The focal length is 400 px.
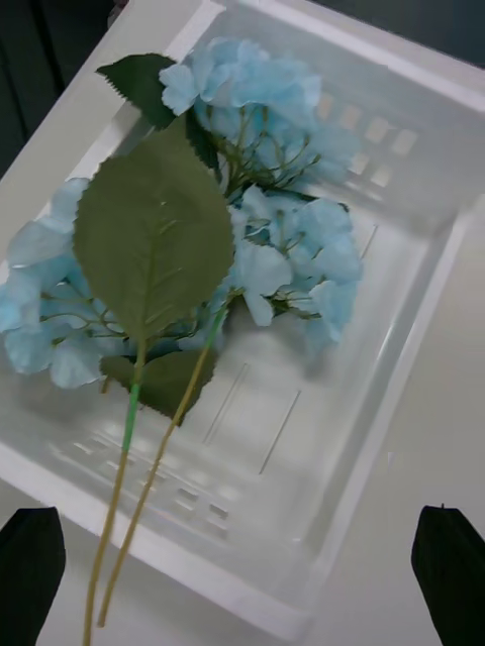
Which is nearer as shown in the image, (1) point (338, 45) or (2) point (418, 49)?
(1) point (338, 45)

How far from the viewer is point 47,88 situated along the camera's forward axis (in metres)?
1.33

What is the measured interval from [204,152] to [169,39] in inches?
10.08

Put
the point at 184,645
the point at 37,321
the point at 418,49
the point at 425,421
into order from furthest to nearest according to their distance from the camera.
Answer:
the point at 418,49 → the point at 425,421 → the point at 184,645 → the point at 37,321

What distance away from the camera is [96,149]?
0.866ft

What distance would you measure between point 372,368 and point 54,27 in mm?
1682

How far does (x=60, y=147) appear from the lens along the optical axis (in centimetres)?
38.9

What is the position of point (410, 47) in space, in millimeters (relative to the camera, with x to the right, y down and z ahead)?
(199, -323, 458)

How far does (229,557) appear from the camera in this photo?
0.705 ft

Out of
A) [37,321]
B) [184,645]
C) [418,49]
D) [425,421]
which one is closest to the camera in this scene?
[37,321]

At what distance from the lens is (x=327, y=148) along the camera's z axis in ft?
1.04

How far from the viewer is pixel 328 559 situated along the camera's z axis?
10.75 inches

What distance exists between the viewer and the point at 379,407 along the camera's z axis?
0.31 meters

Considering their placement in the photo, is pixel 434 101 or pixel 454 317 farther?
pixel 454 317

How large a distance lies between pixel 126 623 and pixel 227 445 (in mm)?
148

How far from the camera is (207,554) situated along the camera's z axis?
204 millimetres

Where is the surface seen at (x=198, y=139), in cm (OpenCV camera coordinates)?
(-2.9, -13.0, 27.9)

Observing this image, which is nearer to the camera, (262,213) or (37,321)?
(37,321)

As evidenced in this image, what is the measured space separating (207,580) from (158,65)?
308mm

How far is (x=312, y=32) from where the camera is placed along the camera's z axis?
29.2 cm

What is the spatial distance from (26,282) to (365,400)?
268 mm

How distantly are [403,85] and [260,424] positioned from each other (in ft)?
0.93

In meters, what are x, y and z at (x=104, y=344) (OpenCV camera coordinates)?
(-0.093, 0.015, 0.270)
